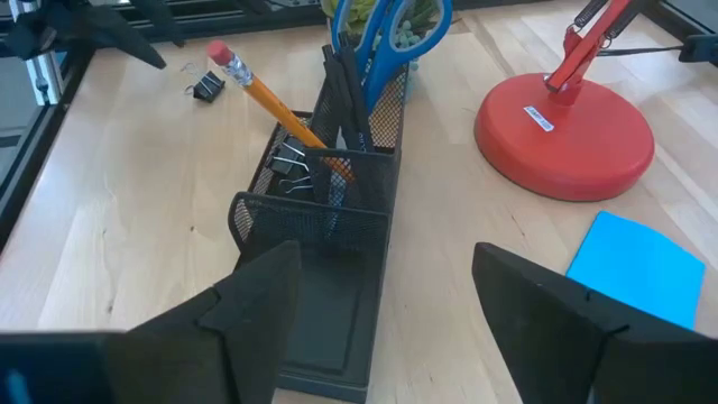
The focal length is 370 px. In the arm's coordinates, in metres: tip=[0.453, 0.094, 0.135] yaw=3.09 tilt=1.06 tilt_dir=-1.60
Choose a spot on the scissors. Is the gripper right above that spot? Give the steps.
Scissors: at (393, 56)
Going straight down, the gripper lands at: (385, 385)
Offset right in the image ≈ 0.012 m
Offset up in the image ≈ 0.173 m
Image right, in the arm's axes = (cos(yaw), sin(yaw)) = (cos(3.09), sin(3.09)) = (-0.999, 0.052)
Image up, in the arm's axes = (-sin(yaw), cos(yaw)) = (-0.052, -0.999)
Move = offset right × image right + offset up × image up = 0.012 × (-0.999, 0.052) + 0.173 × (-0.052, -0.999) = (-0.021, -0.172) m
New position = tip + move = (0.453, 0.094) + (-0.021, -0.172) = (0.432, -0.078) m
Distance to move = √((-0.021)² + (-0.172)²) = 0.173 m
Lined up (within 0.02 m)? 0.173 ≥ 0.02, so no
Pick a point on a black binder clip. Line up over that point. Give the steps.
Black binder clip: at (205, 90)
Going straight down, the gripper lands at: (385, 385)
Offset right in the image ≈ -0.176 m
Offset up in the image ≈ 0.280 m
Image right, in the arm's axes = (cos(yaw), sin(yaw)) = (cos(3.09), sin(3.09)) = (-0.999, 0.052)
Image up, in the arm's axes = (-sin(yaw), cos(yaw)) = (-0.052, -0.999)
Move = offset right × image right + offset up × image up = -0.176 × (-0.999, 0.052) + 0.280 × (-0.052, -0.999) = (0.161, -0.289) m
New position = tip + move = (0.453, 0.094) + (0.161, -0.289) = (0.614, -0.195) m
Distance to move = √(0.161² + (-0.289)²) = 0.331 m
Lined up before the move (within 0.02 m)? 0.331 ≥ 0.02, so no
